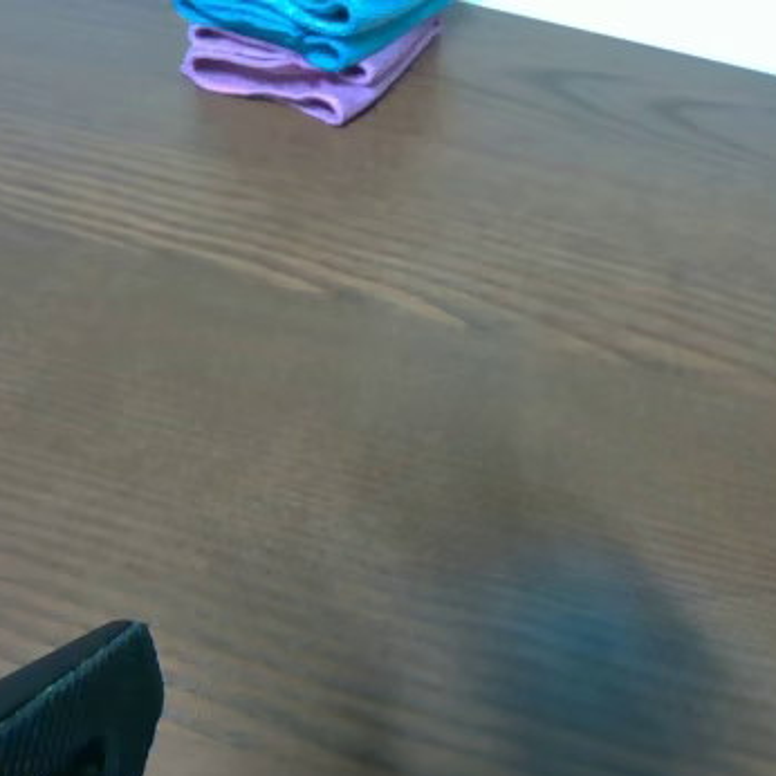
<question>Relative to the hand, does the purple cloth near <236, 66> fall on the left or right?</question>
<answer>left</answer>
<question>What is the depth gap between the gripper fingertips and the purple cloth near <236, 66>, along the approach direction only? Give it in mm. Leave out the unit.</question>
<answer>378</answer>
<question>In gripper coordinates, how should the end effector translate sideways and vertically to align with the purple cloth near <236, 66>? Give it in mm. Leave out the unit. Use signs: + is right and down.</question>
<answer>-141, -64</answer>
